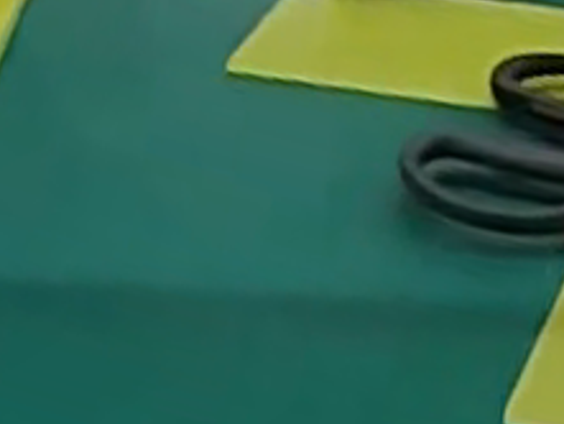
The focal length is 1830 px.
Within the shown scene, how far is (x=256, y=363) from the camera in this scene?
49.0 cm

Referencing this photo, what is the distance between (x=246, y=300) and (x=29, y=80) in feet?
0.508

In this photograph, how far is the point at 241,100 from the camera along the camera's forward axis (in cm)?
59.7

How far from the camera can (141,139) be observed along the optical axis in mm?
587

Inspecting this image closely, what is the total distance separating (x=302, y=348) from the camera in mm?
493

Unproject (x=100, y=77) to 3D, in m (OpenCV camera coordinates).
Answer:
(-0.059, -0.044, 0.624)

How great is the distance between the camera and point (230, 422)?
47.4cm

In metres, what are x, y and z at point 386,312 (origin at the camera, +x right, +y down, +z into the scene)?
(0.028, 0.027, 0.498)

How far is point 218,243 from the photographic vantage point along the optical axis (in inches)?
20.94

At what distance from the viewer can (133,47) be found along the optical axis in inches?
25.06

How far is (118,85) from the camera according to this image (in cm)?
61.8

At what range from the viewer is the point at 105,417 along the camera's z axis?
1.575 ft

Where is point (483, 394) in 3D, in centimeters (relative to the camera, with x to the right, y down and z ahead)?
(5.1, 4.7, 46.9)
